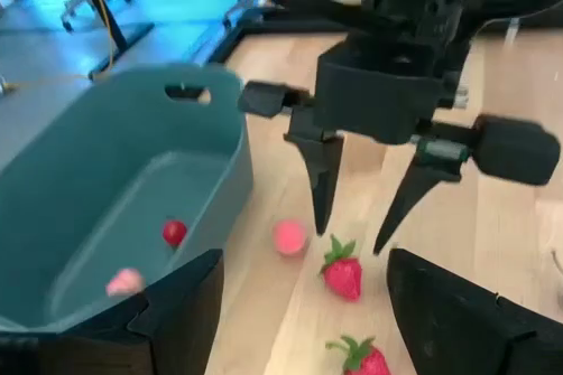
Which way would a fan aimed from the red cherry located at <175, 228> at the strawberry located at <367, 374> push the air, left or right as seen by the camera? right
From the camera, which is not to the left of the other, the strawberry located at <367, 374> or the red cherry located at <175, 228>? the strawberry
